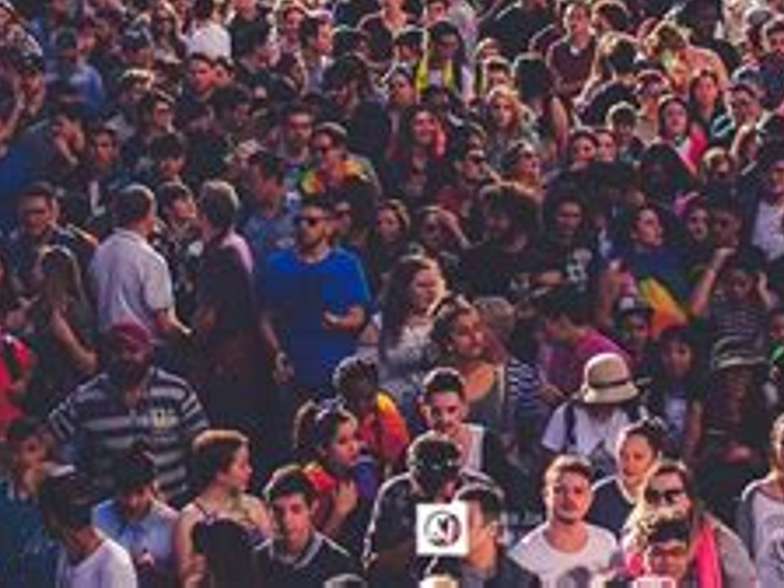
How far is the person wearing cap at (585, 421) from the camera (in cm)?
1126.6
